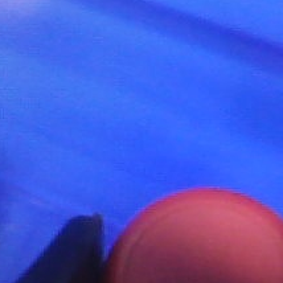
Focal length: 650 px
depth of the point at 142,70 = 133 millimetres
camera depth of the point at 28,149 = 196 millimetres
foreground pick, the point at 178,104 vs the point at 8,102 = the point at 178,104
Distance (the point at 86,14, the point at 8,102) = 56 millimetres
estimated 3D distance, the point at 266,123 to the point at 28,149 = 88 millimetres
